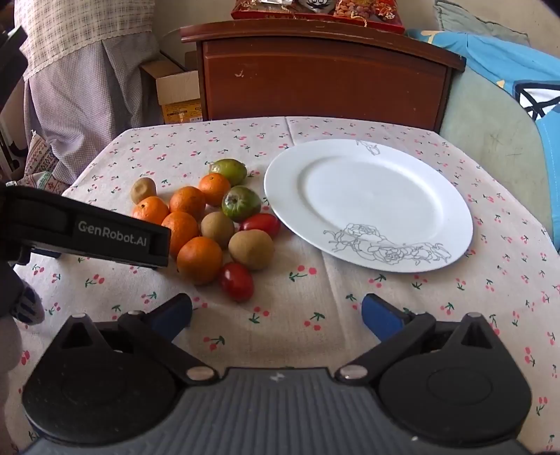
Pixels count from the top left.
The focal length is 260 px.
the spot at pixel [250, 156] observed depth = 12 inches.
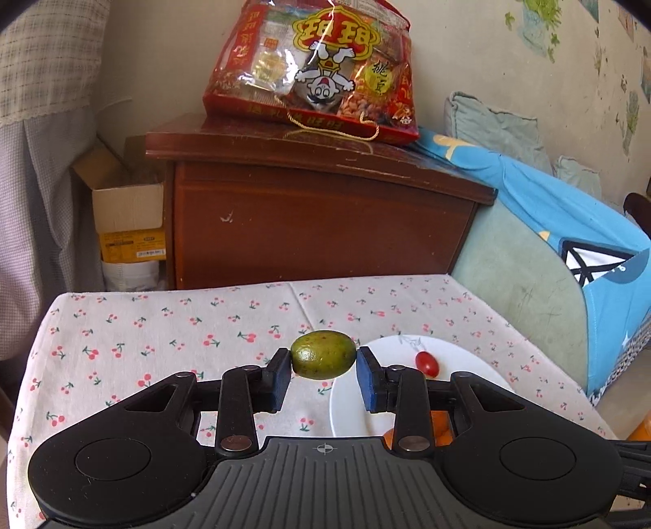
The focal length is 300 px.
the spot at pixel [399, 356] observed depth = 12 inches.
